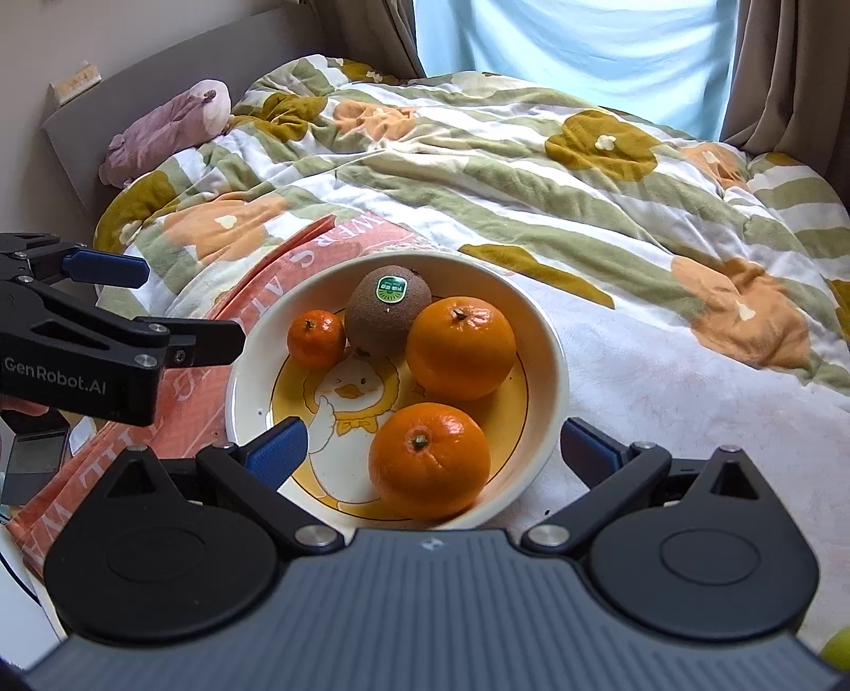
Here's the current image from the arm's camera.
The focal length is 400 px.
In reality, the small mandarin is 39mm wide.
Depth comparison of the large orange and the brown kiwi: the farther is the brown kiwi.
Measured from the camera, the pink plush toy is 769mm away.
